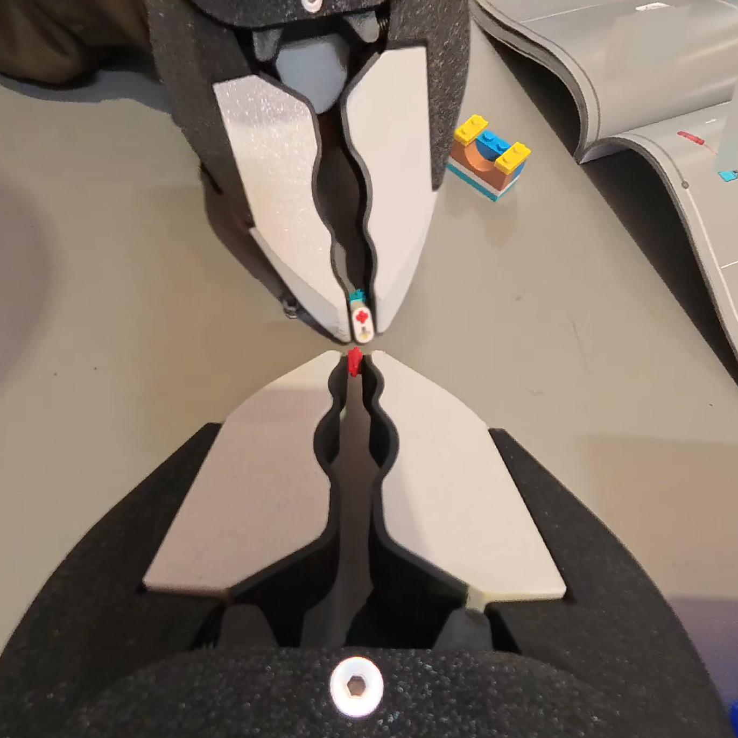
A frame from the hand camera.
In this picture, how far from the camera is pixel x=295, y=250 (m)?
Pixel x=295, y=250 sits about 0.150 m away.
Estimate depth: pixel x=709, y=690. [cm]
It's about 5.4 cm away.
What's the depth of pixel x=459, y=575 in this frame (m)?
I'd estimate 0.066 m.
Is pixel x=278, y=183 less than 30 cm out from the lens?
Yes.
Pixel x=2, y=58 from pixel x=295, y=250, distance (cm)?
It comes to 19.4 cm.
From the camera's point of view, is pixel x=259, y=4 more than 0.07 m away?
Yes.
